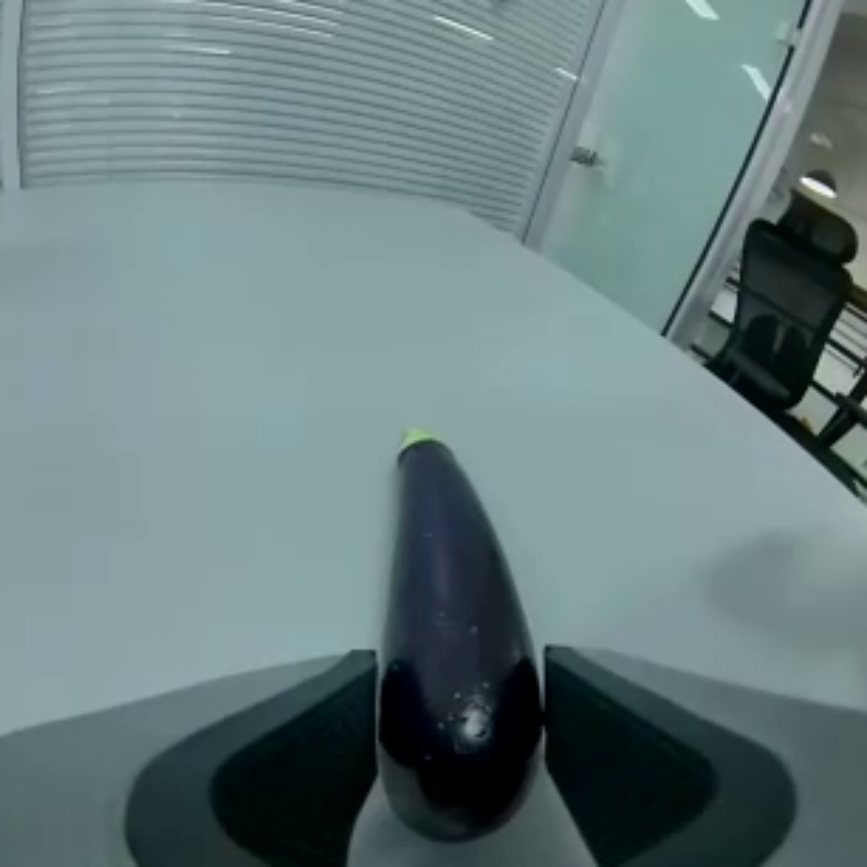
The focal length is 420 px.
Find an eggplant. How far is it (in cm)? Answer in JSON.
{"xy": [456, 625], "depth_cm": 10.0}
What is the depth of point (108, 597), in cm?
12.2
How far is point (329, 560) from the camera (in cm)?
16.0
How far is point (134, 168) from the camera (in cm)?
54.9
